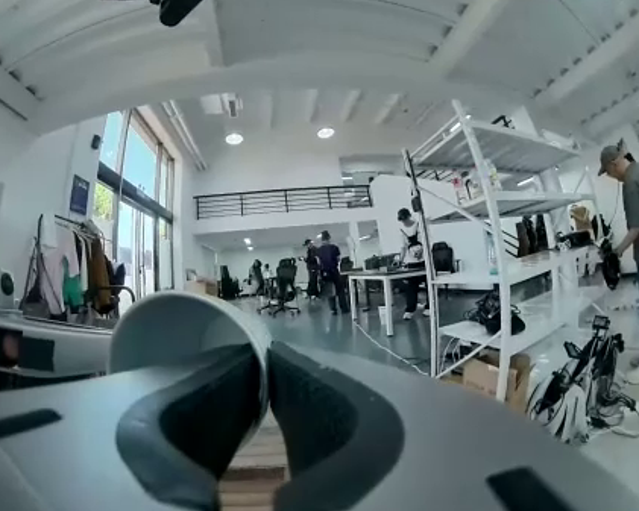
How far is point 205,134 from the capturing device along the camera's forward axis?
5.630 metres

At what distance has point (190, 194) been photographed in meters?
5.580

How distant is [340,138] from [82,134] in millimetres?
6694

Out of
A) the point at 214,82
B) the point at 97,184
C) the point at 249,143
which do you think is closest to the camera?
the point at 214,82

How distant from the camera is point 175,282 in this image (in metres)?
5.161

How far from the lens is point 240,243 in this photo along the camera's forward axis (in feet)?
21.484

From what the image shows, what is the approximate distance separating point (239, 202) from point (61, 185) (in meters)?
4.726

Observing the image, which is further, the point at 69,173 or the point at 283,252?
the point at 283,252

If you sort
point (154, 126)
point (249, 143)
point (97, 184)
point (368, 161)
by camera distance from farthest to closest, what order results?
point (368, 161), point (249, 143), point (154, 126), point (97, 184)

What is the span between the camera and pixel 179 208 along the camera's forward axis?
5.147 metres

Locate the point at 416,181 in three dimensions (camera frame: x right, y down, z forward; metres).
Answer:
(0.733, -0.531, 1.643)

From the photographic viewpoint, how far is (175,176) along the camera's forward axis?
5196 millimetres

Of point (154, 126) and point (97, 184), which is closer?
point (97, 184)

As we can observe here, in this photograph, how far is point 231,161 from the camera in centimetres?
594.8

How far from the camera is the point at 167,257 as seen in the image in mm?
5038

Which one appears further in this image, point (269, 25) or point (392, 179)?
point (392, 179)

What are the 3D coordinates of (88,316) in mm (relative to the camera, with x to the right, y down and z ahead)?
(-2161, 663, 1492)

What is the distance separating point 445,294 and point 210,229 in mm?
5983

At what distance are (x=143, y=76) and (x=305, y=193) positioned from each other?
5.524 m

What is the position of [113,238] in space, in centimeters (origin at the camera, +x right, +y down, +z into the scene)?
(-333.9, -21.4, 279.0)

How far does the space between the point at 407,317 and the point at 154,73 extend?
421.8 cm

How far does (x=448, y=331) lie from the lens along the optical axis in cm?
150.7

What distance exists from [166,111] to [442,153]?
5614mm
